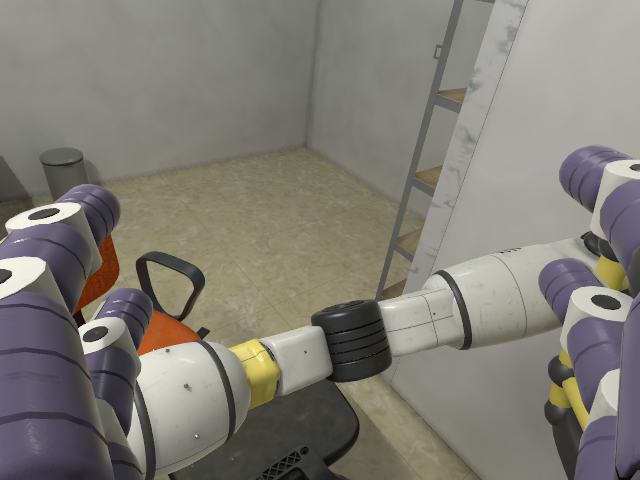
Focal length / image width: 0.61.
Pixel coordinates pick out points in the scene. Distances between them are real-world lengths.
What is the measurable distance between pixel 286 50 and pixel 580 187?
368.2 centimetres

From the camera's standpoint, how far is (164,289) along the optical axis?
2.232m

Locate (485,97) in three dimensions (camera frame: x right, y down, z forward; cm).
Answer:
(47.0, -40.5, 112.4)

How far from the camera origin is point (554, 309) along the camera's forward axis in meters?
0.192

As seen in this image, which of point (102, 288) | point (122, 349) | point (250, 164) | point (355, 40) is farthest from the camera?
point (250, 164)

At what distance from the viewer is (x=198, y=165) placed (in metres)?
3.504

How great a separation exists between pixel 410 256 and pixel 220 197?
1734mm

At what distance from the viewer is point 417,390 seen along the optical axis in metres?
1.732

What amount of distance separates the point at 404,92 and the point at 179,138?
1.840 meters

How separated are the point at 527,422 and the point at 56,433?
1570mm

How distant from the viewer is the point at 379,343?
24.78 inches

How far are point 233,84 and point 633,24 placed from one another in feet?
9.719

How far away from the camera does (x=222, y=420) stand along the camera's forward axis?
18.99 inches

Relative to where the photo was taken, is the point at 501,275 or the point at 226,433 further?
the point at 501,275

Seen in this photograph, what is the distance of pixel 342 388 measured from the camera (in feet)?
6.047

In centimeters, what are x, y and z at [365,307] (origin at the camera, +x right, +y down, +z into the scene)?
(7.2, 10.7, 62.9)

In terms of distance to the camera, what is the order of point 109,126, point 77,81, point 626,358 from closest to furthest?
point 626,358
point 77,81
point 109,126

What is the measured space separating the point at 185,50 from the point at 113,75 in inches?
21.51

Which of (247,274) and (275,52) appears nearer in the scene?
(247,274)

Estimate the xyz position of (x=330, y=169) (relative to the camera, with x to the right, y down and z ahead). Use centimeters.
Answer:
(10.0, -67.1, 376.5)

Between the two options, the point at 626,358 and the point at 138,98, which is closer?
the point at 626,358

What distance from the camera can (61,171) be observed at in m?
2.572

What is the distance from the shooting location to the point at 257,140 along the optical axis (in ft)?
12.291
